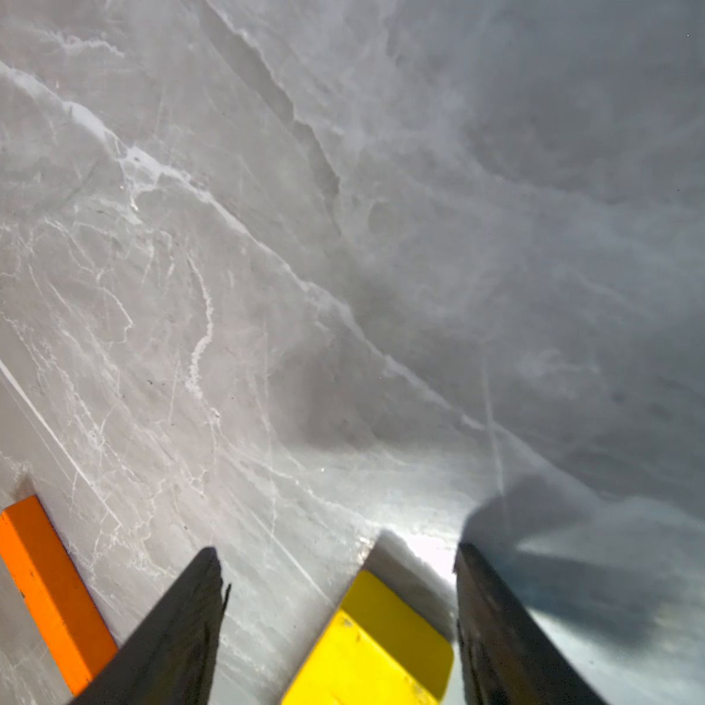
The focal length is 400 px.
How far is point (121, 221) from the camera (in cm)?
13.1
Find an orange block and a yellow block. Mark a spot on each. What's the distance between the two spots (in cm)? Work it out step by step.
Orange block: pixel (63, 610), depth ≈ 18.3 cm
Yellow block: pixel (380, 659), depth ≈ 9.4 cm
Difference in the image plane ≈ 14.5 cm
Depth difference = 18.3 - 9.4 = 8.9 cm
Total distance = √(difference in the image plane² + depth difference²) = √(14.5² + 8.9²) = 17.0 cm
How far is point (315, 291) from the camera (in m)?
0.102
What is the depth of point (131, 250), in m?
0.132
